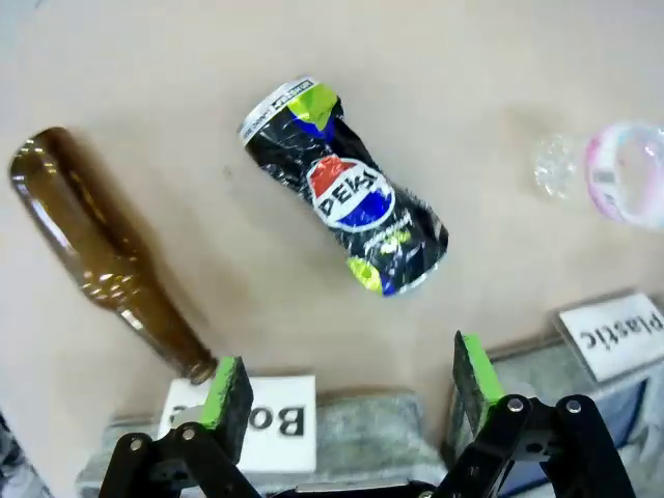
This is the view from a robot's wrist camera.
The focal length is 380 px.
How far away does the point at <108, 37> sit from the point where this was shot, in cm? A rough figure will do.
20 centimetres.
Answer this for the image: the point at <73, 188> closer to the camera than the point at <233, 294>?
Yes.
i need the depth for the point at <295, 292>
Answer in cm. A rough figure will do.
26 centimetres.
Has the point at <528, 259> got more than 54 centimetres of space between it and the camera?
No.
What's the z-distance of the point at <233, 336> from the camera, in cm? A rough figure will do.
26 centimetres.
